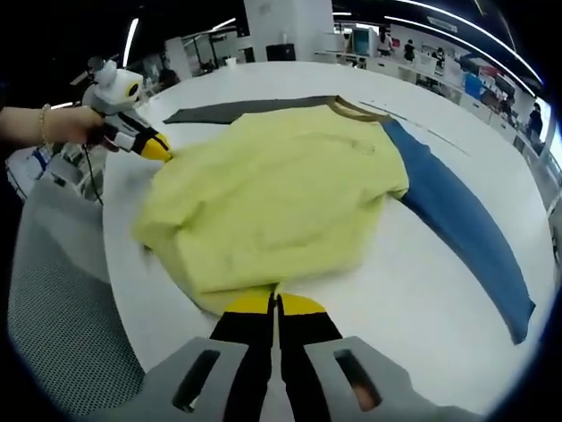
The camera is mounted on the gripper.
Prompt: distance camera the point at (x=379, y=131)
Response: I'd say 264 mm.

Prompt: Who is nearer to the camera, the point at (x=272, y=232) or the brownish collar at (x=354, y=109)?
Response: Going with the point at (x=272, y=232).

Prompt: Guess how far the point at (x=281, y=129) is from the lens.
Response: Its depth is about 276 mm.

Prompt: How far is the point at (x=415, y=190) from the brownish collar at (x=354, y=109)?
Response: Around 228 mm, point to point.

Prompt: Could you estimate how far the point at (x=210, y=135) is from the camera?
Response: The camera is 319 mm from the point at (x=210, y=135).

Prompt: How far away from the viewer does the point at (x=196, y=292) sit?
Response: I'd estimate 134 mm.

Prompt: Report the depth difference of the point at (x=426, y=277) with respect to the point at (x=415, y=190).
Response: That's about -55 mm.

